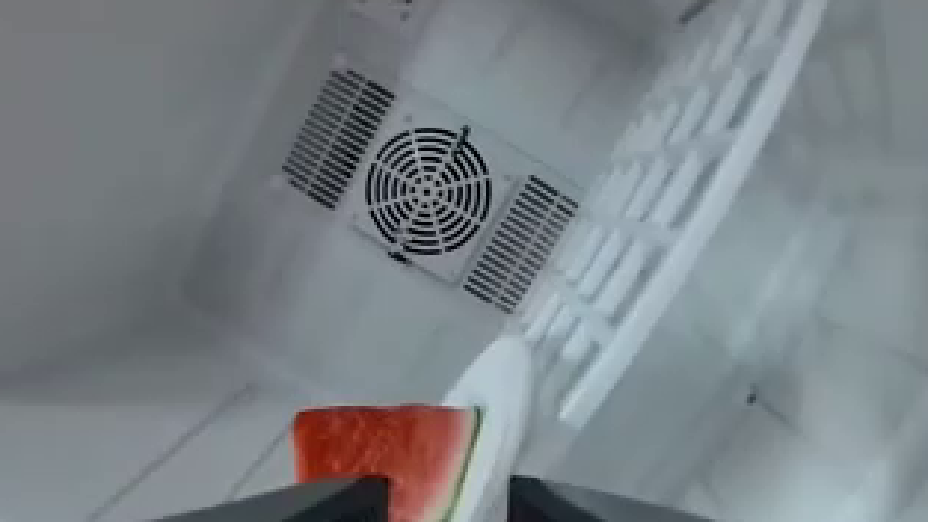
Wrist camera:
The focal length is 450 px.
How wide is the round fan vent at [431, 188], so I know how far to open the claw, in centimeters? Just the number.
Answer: 8.2
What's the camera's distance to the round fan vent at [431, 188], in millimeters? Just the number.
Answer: 288
